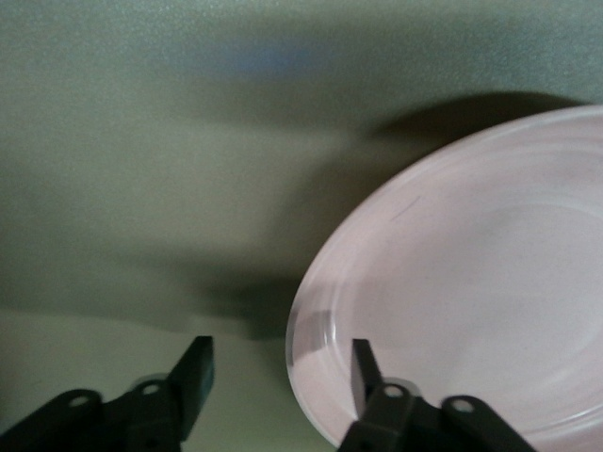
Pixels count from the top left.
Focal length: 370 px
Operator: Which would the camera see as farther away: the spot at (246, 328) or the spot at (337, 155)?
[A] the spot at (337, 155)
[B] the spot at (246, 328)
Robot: B
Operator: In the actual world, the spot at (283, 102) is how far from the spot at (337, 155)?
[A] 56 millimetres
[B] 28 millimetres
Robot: B
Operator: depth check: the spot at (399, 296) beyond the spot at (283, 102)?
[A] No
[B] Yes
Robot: B
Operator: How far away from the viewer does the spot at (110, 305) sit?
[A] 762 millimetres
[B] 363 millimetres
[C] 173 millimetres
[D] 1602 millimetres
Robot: C
